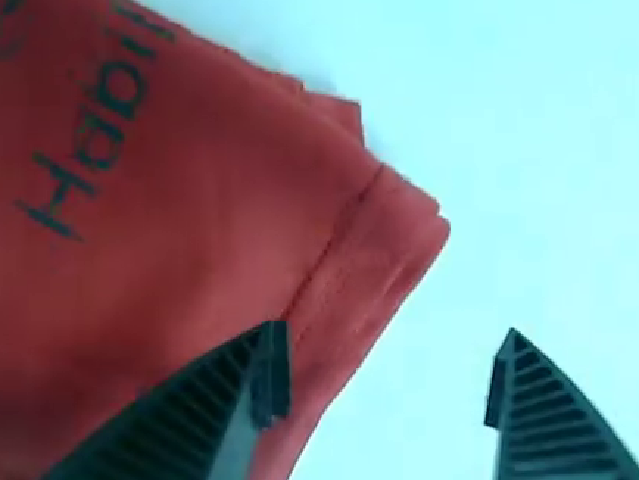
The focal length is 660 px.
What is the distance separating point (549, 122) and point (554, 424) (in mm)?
117

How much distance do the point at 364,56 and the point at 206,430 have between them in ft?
0.413

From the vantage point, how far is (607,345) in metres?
0.200

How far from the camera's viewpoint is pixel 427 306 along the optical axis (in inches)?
7.84

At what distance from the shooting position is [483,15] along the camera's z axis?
0.625 ft

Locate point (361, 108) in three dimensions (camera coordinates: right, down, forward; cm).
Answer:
(1.2, -3.8, 19.3)

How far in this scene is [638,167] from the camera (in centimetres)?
19.5

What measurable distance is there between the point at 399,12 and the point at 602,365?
12.1cm

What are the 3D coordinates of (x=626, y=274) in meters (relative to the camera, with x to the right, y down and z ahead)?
(0.092, 0.010, 0.198)

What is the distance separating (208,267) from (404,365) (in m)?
0.080

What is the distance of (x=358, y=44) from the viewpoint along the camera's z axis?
0.191m

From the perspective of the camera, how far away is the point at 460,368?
0.660ft

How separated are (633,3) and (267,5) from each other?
0.342ft

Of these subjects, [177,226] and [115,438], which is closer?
[115,438]

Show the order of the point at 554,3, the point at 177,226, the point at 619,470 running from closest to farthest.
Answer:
the point at 619,470, the point at 177,226, the point at 554,3

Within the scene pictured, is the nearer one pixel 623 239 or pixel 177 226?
pixel 177 226

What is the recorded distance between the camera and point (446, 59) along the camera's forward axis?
0.629 ft

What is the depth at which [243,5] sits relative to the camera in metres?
0.191

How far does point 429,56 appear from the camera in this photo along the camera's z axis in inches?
7.55

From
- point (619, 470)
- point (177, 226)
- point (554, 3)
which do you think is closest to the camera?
point (619, 470)

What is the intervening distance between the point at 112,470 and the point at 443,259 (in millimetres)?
128

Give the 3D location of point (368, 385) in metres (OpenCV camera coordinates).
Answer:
(0.015, 0.044, 0.202)

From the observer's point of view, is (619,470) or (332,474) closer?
(619,470)
